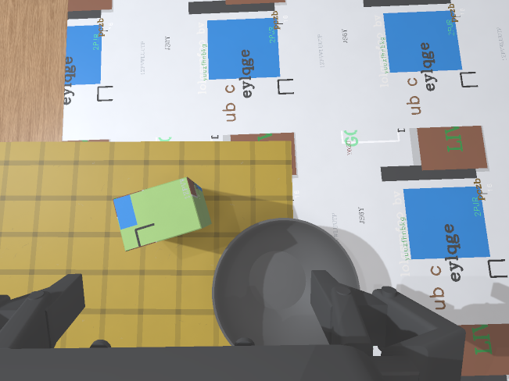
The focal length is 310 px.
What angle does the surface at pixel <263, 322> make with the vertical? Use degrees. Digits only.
49

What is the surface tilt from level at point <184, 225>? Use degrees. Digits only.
0

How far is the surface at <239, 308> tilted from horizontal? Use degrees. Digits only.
44

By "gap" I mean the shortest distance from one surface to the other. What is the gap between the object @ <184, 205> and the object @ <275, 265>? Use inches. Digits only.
1.1

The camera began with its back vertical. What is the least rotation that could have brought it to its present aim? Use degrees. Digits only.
84

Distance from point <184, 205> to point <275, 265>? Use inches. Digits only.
6.5

